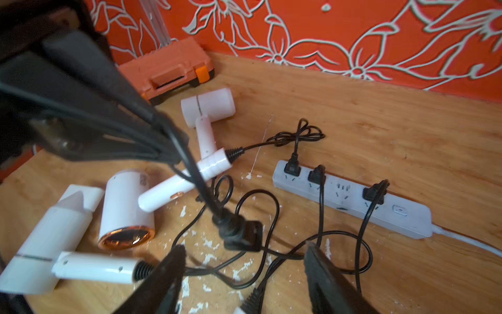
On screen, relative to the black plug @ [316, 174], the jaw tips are lower.
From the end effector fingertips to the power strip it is 28 cm.
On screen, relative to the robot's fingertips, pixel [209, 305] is lower.
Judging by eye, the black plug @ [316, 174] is 30 cm from the camera.
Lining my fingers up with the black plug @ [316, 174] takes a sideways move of 12 cm right.
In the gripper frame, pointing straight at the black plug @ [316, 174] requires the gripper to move down.
